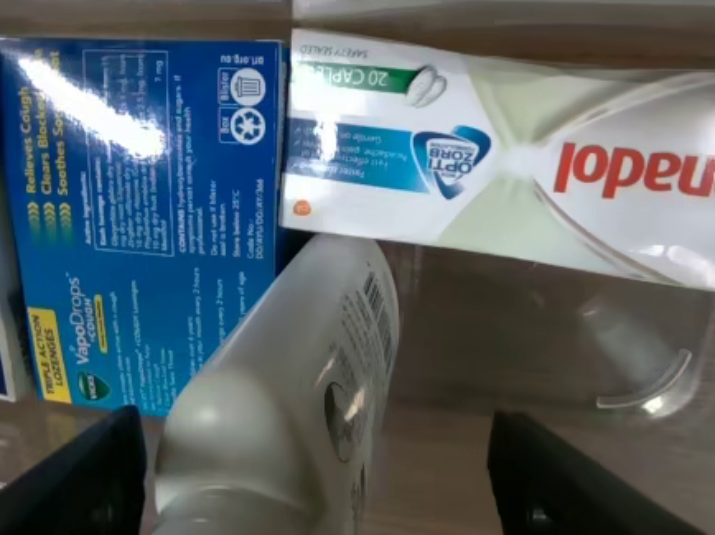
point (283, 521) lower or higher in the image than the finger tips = lower
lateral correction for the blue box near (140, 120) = left
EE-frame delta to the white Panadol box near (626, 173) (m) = 0.066 to the right, then 0.035 up, then 0.042 forward
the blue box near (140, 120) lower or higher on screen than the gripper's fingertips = higher
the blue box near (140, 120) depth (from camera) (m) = 0.137
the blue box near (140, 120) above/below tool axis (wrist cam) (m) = 0.041 up
